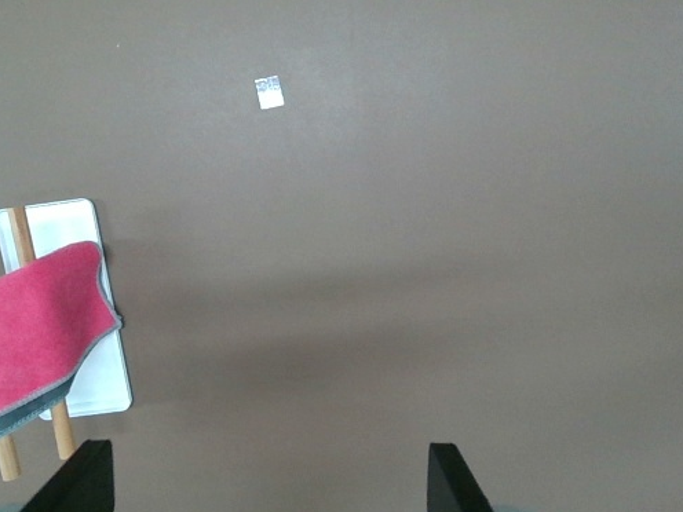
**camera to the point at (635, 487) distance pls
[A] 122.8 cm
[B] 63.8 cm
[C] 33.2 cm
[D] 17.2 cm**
B

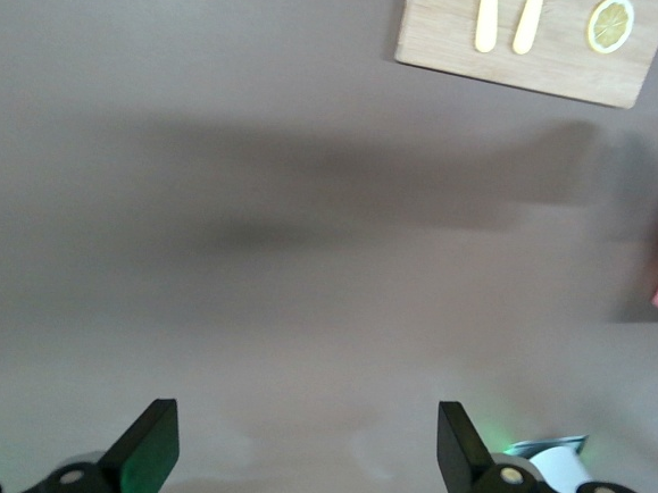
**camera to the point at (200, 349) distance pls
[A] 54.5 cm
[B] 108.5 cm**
A

